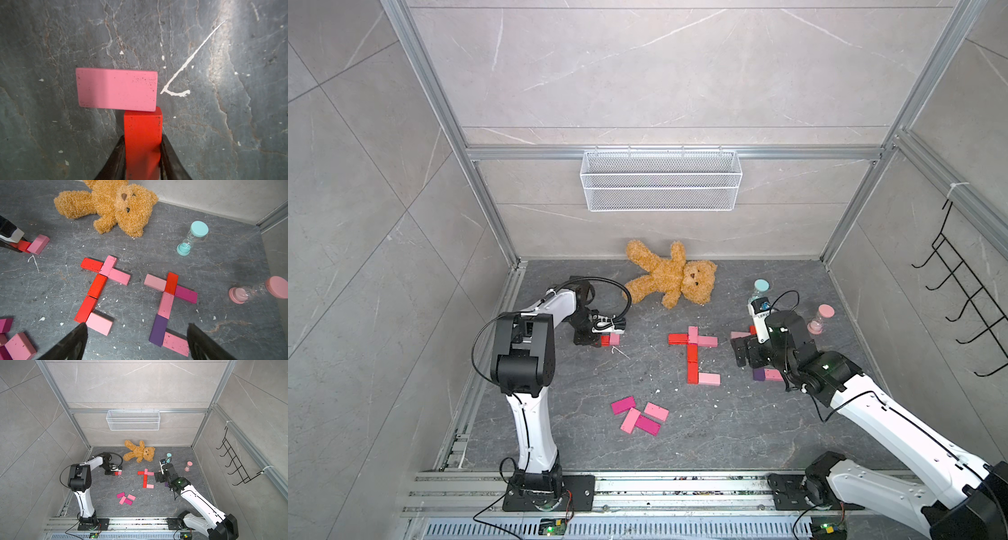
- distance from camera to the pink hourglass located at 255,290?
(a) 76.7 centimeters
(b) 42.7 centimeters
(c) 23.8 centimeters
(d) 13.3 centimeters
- c
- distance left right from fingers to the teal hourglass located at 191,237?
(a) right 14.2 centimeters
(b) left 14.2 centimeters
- a
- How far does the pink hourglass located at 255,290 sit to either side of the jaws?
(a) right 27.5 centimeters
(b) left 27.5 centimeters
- a
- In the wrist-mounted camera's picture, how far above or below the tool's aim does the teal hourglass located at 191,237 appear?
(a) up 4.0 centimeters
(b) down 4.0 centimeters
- a
